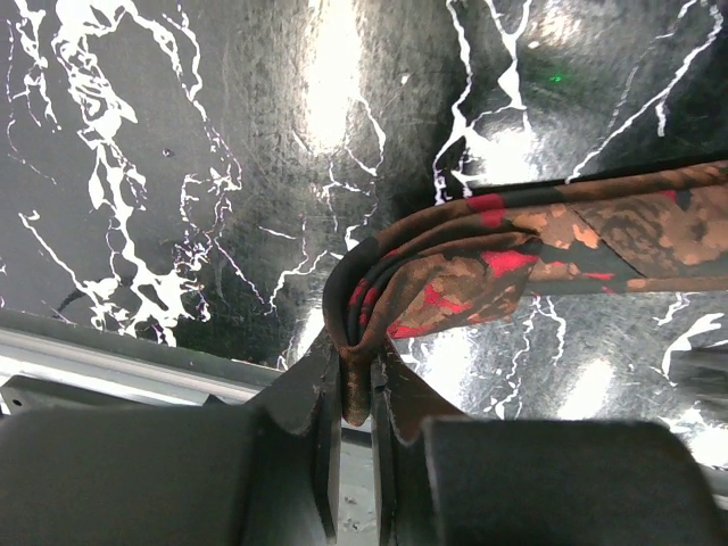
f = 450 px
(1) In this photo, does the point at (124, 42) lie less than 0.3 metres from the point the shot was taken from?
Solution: yes
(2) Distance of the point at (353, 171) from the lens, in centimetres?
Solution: 16.3 centimetres
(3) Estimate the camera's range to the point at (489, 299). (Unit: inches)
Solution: 6.0 inches
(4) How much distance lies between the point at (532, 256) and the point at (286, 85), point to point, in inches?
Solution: 4.0 inches
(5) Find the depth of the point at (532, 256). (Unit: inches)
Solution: 5.7 inches
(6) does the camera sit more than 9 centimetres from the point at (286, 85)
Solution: yes
